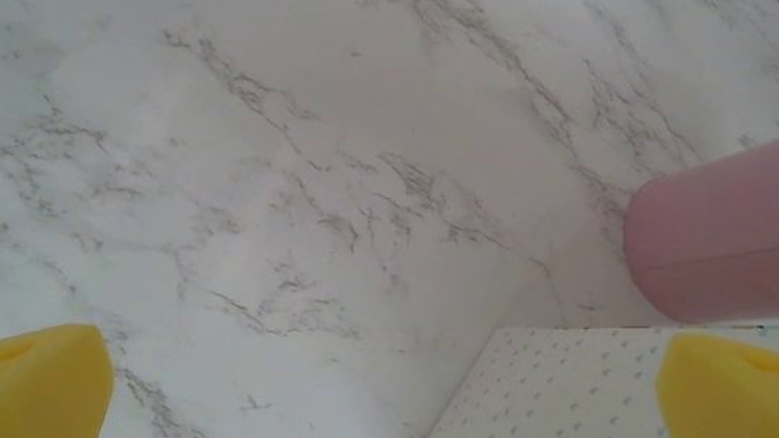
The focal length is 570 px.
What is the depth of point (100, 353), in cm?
9.4
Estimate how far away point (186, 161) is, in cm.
30.0
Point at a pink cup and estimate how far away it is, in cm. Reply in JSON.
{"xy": [737, 237], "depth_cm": 31.0}
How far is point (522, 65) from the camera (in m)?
0.396
